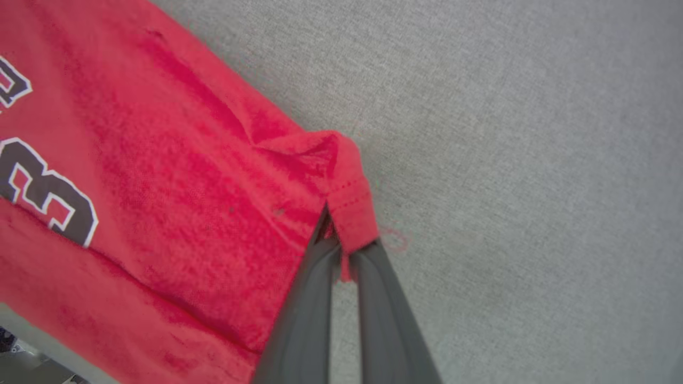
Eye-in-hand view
Is the point at (498, 309) more than 10 centimeters from where the picture was taken? Answer yes or no.
Answer: yes
Quick one: depth of the point at (56, 36) (centimeters)?
Answer: 15.0 centimeters
At what distance from the camera does the point at (398, 84) appear (centimeters)?
Answer: 16.2 centimeters
How far back from the lens is the point at (177, 276) (centimeters)?
Answer: 15.7 centimeters
In this picture, how far from the camera is the point at (205, 228) (centimeters)?
Answer: 15.6 centimeters
Report the depth value at the point at (631, 249). [centimeters]
Answer: 17.5 centimeters
Not the pixel distance, the real one: how far is the point at (56, 36) from the point at (498, 309) (centimeters)?
Answer: 32.8 centimeters
Looking at this photo, what's the depth of the point at (454, 330) (centimeters)?
Answer: 16.7 centimeters
